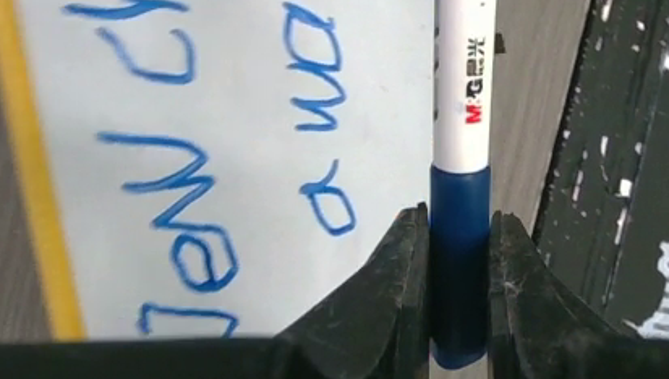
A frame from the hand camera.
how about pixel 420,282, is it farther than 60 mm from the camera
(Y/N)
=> Y
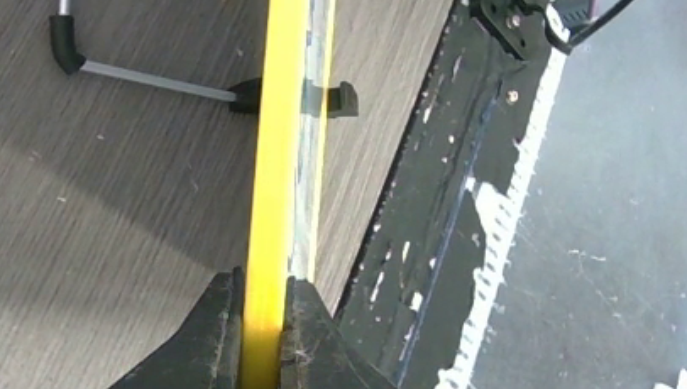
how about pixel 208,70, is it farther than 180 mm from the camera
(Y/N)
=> Y
